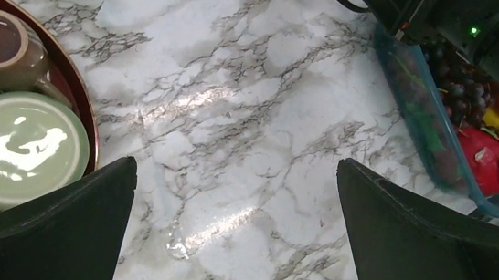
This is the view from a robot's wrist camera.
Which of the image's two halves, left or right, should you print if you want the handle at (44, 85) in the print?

left

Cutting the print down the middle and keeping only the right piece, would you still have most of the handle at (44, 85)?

no

